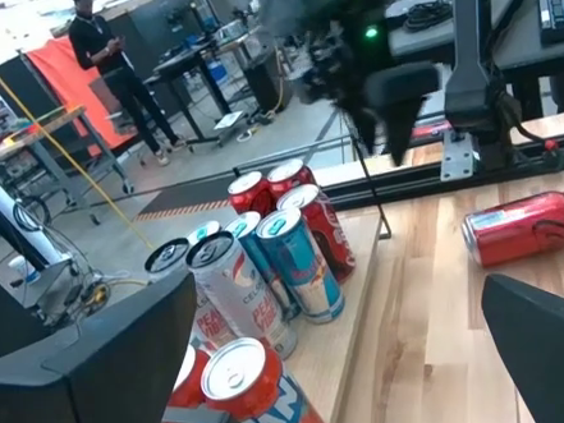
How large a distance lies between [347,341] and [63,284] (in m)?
3.324

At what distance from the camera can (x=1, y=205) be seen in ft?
9.989

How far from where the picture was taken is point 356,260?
550 millimetres

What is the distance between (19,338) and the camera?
2.287 metres

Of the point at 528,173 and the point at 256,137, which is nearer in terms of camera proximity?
the point at 528,173

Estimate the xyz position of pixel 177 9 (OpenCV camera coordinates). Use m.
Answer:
(-1.037, -2.008, 4.182)

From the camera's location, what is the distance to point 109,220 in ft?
13.193

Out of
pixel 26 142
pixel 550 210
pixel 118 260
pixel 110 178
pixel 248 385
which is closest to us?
pixel 248 385

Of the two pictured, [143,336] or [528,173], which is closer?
[143,336]

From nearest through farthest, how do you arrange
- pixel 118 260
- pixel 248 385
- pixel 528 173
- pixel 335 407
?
pixel 248 385 < pixel 335 407 < pixel 528 173 < pixel 118 260

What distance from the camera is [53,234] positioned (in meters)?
3.428

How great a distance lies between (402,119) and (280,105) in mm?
4264

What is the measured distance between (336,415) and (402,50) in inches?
32.08

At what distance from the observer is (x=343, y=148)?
3.083 metres

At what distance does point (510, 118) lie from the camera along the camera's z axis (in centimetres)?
57.2

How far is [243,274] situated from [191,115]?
4.463m

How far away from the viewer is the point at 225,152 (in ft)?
13.703

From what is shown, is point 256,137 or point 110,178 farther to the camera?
point 110,178

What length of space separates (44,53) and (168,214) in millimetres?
2810

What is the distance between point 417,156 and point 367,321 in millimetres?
394

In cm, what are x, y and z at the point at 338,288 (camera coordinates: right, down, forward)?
(6.6, 9.0, 48.2)

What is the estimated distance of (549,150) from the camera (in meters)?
0.599

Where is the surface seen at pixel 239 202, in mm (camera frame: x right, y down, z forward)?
(-59, -13, 593)
